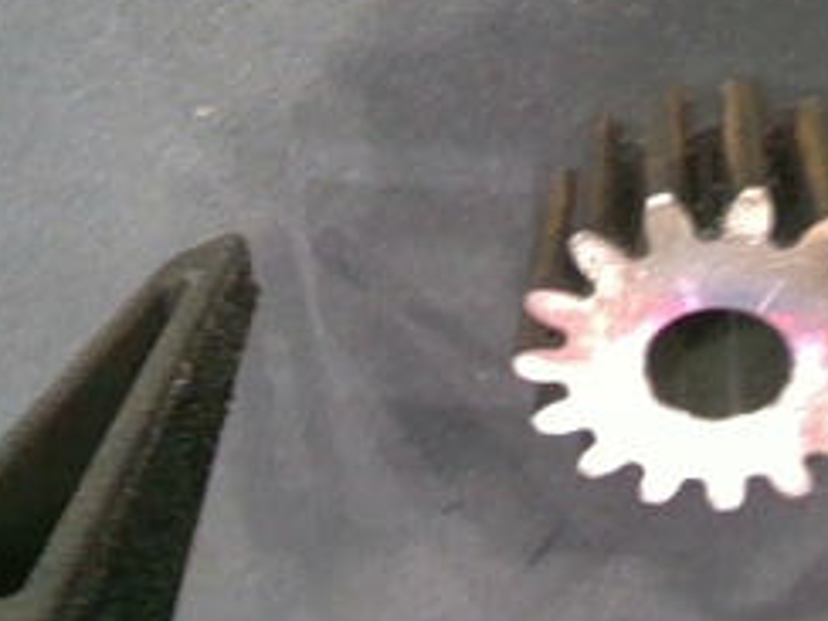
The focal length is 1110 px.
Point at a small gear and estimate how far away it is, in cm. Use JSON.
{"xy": [721, 344], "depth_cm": 11.6}
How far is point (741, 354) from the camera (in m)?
0.12
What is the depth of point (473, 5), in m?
0.12
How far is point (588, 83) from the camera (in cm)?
12.2
